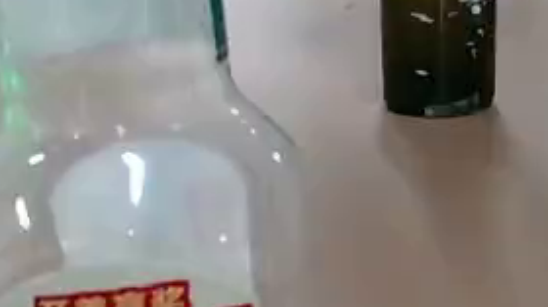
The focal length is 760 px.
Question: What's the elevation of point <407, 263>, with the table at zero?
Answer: 0.0 centimetres

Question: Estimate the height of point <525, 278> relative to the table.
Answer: 0.0 centimetres

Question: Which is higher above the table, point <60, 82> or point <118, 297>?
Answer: point <60, 82>

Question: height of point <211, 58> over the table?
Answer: 14.8 centimetres

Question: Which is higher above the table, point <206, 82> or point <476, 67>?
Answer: point <206, 82>

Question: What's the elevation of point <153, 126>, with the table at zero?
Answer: 14.1 centimetres

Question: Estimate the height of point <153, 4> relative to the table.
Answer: 15.8 centimetres

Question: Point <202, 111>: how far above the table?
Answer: 14.1 centimetres

